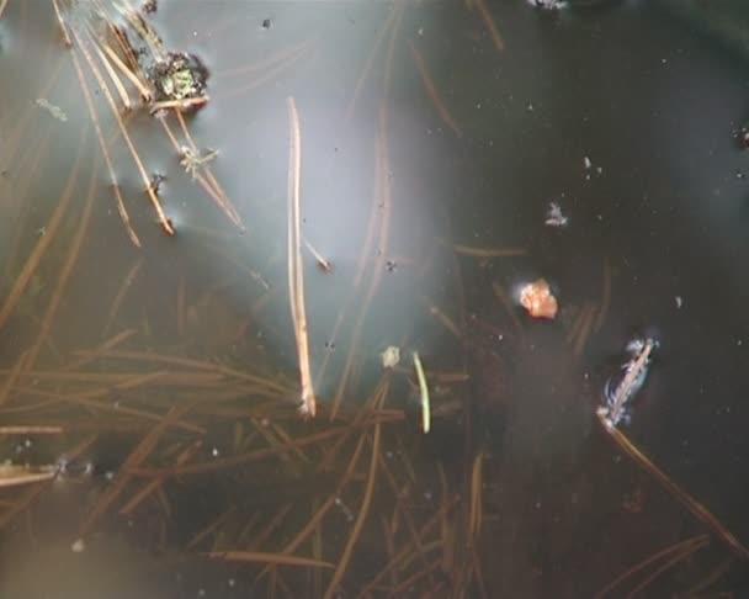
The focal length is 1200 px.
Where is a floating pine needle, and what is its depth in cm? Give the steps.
Position in the image: (297, 263)
Edge pixels: (290, 97), (307, 415)
Size in the image = sqrt((307 - 290)^2 + (415 - 97)^2) = 318 px
True size ≈ 5.4 cm
Depth = focal length * true size / size in the image = 1200 * 5.4 / 318 = 20.4 cm
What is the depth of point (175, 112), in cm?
20.2
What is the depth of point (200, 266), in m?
0.203
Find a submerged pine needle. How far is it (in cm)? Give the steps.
Position in the image: (423, 393)
Edge pixels: (417, 351), (428, 431)
Size in the image = sqrt((428 - 417)^2 + (431 - 351)^2) = 81 px
True size ≈ 1.4 cm
Depth = focal length * true size / size in the image = 1200 * 1.4 / 81 = 20.7 cm
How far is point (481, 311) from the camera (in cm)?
20.2
